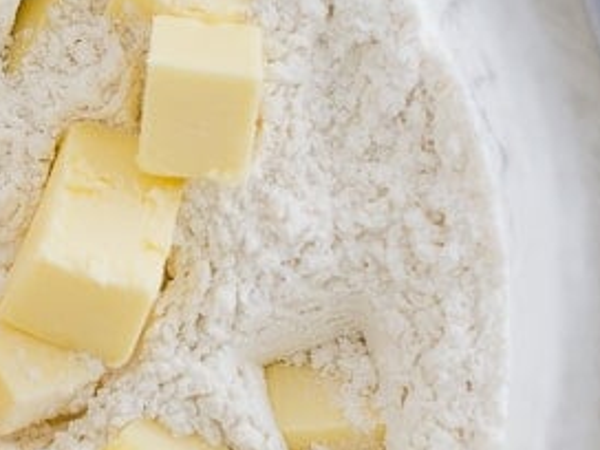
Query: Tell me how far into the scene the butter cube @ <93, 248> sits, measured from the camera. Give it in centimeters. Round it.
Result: About 34 centimeters.
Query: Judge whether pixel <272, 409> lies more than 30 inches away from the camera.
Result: No.
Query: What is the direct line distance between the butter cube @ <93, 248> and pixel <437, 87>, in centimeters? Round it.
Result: About 4 centimeters.
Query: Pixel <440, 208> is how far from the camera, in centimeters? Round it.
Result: About 35 centimeters.
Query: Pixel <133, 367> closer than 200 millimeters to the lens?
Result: No.
